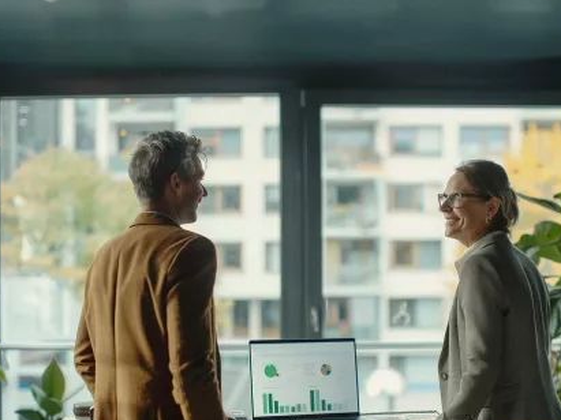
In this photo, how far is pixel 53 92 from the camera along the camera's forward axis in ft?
15.5

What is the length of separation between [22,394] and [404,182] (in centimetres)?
217

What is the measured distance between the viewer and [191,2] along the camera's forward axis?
382 cm

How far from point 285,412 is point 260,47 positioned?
180cm

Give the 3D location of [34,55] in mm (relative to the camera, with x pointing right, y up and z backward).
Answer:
(-1162, 733, -4593)

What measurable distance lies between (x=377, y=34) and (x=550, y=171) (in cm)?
116

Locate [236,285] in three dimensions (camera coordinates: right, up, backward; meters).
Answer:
(-0.22, -0.37, -4.75)

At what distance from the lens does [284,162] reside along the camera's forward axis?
15.2 feet

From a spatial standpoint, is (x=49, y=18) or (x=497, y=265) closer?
(x=497, y=265)

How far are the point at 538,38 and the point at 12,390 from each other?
303 centimetres

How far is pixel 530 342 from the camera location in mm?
2665

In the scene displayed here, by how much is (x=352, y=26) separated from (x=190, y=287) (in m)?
2.09

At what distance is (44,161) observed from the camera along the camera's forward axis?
15.8 feet

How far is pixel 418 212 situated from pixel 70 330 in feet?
6.00

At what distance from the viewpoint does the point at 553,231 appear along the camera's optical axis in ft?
13.4

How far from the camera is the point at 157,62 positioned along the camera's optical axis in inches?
182

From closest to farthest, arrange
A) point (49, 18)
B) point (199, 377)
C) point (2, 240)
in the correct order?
point (199, 377)
point (49, 18)
point (2, 240)

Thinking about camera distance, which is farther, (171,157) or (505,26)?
(505,26)

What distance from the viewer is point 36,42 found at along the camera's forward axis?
14.5 ft

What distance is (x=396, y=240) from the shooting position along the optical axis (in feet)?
15.4

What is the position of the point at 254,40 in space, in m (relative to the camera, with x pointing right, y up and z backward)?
(-0.12, 0.77, -4.36)

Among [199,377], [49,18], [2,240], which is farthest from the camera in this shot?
[2,240]
